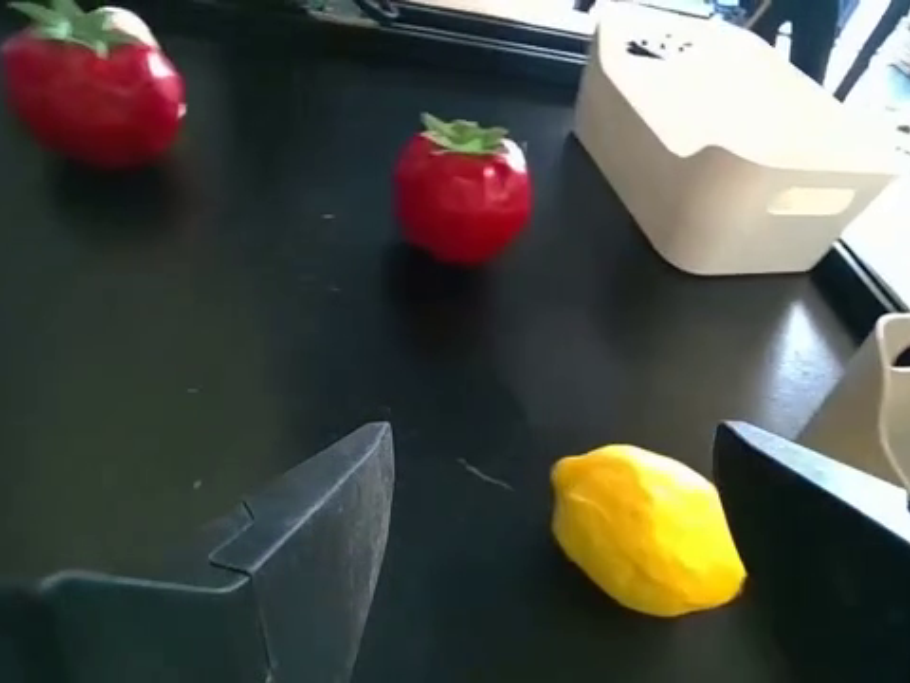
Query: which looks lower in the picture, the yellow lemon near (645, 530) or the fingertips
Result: the yellow lemon near (645, 530)
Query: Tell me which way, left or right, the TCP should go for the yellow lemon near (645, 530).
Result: right
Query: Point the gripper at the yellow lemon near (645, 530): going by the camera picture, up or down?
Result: down
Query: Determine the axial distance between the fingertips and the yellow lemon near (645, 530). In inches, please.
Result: 2.5
